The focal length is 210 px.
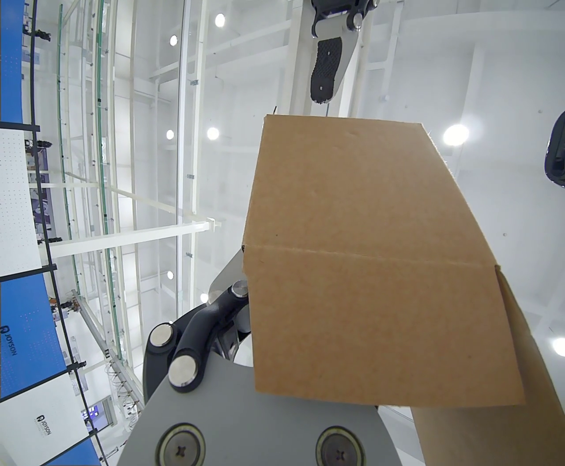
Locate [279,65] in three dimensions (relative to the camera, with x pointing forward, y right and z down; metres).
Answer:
(3.268, 0.105, -2.523)

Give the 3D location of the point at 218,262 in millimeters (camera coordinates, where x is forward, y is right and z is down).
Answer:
(4333, -1120, 773)

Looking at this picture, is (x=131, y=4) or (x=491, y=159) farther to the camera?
(x=131, y=4)

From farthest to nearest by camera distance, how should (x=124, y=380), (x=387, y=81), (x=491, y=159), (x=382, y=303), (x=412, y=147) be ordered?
(x=124, y=380) → (x=387, y=81) → (x=491, y=159) → (x=412, y=147) → (x=382, y=303)

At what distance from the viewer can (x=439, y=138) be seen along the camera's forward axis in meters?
2.33

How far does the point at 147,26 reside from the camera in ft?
12.22

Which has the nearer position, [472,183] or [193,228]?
[472,183]

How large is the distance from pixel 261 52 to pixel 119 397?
761.3 cm

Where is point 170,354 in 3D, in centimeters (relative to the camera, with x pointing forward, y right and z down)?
(6.8, -3.4, 4.3)

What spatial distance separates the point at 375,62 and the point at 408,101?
725 mm

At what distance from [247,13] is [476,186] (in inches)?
164.93

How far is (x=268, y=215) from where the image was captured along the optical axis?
2.72 inches

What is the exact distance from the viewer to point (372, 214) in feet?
0.22

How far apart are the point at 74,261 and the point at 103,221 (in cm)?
151.3

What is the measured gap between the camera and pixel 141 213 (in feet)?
14.54

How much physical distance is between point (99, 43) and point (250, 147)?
343.6cm

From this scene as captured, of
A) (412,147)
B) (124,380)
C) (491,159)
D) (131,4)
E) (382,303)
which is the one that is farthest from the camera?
(124,380)

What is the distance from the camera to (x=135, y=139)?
162.80 inches

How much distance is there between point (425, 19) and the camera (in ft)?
7.14

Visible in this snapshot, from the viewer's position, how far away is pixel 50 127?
4181 mm

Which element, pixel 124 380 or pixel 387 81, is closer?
pixel 387 81

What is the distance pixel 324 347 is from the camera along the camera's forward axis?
0.165 ft

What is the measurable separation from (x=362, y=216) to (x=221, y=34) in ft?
15.89
